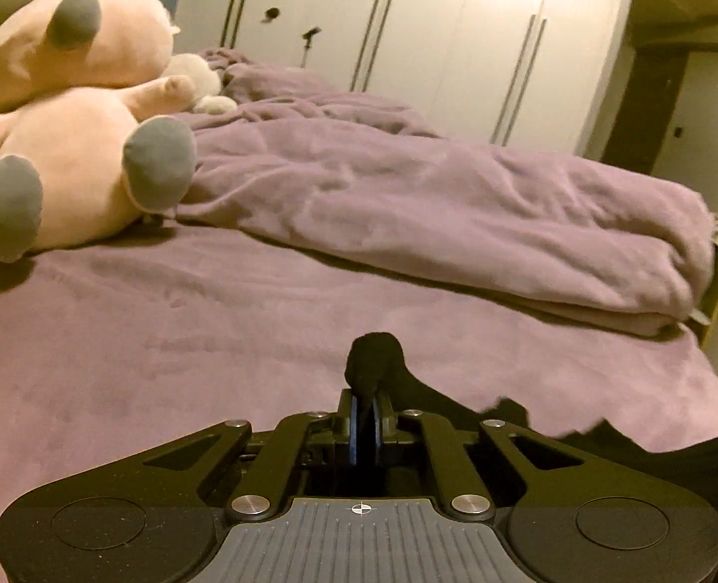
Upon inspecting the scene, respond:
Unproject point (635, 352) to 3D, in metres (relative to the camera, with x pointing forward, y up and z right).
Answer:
(0.459, -0.090, 0.431)

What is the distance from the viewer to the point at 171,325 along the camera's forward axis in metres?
0.305

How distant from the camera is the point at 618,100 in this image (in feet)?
8.672

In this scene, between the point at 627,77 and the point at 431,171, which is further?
the point at 627,77

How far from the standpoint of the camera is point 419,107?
1782 mm

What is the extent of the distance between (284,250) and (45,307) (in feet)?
0.974

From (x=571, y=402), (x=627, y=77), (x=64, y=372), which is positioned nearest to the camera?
(x=64, y=372)

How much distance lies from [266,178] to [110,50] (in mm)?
297

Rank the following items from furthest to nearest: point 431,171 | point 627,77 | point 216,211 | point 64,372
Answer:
point 627,77 > point 431,171 > point 216,211 > point 64,372

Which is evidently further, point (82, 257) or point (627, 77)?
point (627, 77)

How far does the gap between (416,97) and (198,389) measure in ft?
6.231

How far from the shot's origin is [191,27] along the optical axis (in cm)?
161.5

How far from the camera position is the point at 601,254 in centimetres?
48.1

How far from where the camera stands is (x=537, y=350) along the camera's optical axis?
0.408 metres

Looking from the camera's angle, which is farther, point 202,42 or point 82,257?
point 202,42

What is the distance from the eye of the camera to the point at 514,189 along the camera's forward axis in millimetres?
565

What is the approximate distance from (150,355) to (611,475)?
31.0 cm

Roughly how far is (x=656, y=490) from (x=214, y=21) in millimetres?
2381

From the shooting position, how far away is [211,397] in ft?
0.841

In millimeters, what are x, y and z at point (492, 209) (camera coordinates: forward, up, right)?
(542, 128, 205)

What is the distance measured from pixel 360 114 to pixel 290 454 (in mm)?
693

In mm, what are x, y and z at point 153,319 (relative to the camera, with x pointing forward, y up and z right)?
(305, -24, -188)

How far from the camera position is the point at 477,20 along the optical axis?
148.5cm
